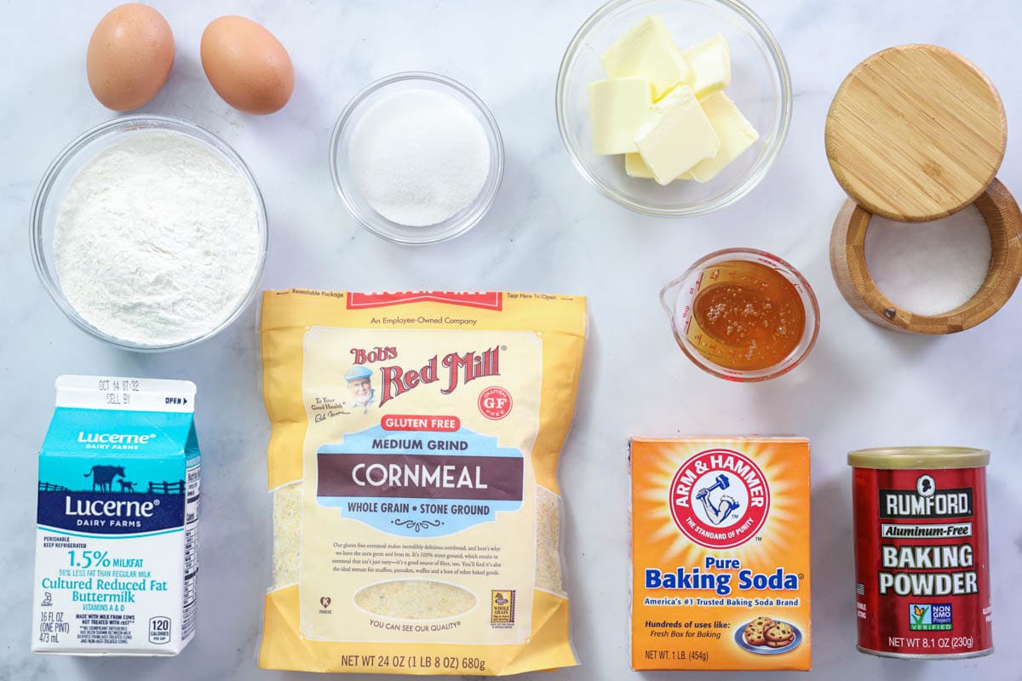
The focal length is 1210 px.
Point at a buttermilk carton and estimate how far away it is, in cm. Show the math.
Location: (117, 518)
Edges: (109, 654), (126, 378)
Size in the image = √((126 - 109)² + (654 - 378)²) = 277 px
Physical size ≈ 14.5 cm
Distance from the camera = focal length × physical size / size in the image = 1210 × 14.5 / 277 = 63.3 cm
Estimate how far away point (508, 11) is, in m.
0.685
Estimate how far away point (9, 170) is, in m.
0.688
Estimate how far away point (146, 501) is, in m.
0.632
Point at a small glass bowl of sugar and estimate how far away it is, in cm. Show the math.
Location: (416, 157)
Edges: (341, 114), (491, 200)
Size in the image = √((491 - 341)² + (200 - 114)²) = 173 px
Physical size ≈ 9.6 cm
Distance from the camera = focal length × physical size / size in the image = 1210 × 9.6 / 173 = 67.1 cm
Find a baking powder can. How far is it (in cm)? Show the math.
Location: (921, 552)
Edges: (915, 447), (928, 658)
Size in the image = √((928 - 915)² + (658 - 447)²) = 211 px
Physical size ≈ 10.8 cm
Distance from the camera = focal length × physical size / size in the image = 1210 × 10.8 / 211 = 61.9 cm
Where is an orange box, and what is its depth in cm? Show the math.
Location: (720, 553)
Edges: (717, 439), (721, 668)
Size in the image = √((721 - 717)² + (668 - 439)²) = 229 px
Physical size ≈ 12.0 cm
Distance from the camera = focal length × physical size / size in the image = 1210 × 12.0 / 229 = 63.4 cm
